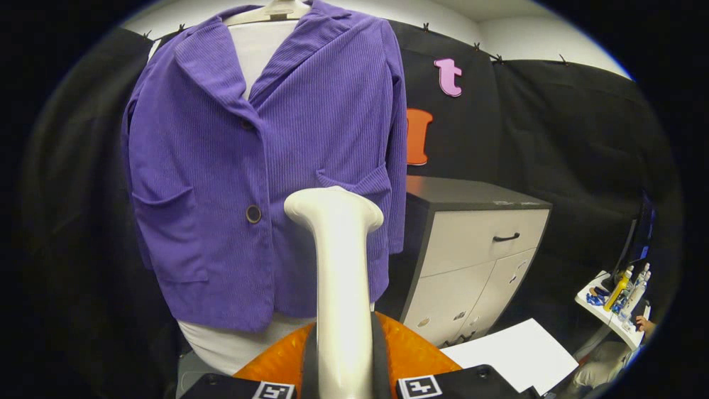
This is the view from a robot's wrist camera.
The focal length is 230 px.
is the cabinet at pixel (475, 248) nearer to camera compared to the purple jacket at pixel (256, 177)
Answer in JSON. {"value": false}
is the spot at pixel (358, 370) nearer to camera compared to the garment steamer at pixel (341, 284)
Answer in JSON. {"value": true}
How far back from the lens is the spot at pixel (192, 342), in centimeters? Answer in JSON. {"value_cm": 28.8}
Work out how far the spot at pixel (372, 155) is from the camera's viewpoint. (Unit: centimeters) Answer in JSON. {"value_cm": 31.9}
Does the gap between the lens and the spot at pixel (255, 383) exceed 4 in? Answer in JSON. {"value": false}
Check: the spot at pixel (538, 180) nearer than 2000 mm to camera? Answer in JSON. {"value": true}
